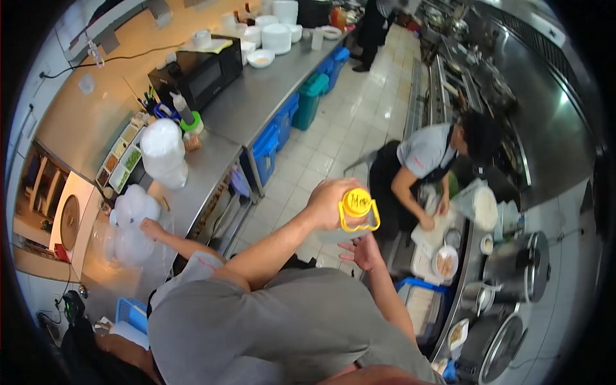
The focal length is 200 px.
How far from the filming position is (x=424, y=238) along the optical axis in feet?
3.374

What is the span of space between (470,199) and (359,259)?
0.952 m

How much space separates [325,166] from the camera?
6.343ft

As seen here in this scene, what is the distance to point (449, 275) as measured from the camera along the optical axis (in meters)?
0.881

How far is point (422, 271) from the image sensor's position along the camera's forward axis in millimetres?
969

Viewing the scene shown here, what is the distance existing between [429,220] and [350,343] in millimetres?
994

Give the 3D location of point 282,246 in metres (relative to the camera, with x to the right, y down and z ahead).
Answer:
(-0.054, 0.110, 0.384)

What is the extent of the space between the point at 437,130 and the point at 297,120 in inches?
51.24

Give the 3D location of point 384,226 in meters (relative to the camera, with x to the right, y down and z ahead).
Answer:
(0.573, 0.269, 1.416)

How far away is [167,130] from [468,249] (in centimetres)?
151.5

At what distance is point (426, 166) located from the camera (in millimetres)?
798

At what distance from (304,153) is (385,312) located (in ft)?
5.532

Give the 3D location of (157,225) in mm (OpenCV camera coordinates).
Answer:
(-512, 113, 509)

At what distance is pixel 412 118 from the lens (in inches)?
98.02

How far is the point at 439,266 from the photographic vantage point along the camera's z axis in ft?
3.034

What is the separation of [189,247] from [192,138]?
1.665 ft

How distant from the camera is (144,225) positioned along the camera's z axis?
1.686ft

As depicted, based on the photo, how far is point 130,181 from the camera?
0.675 meters
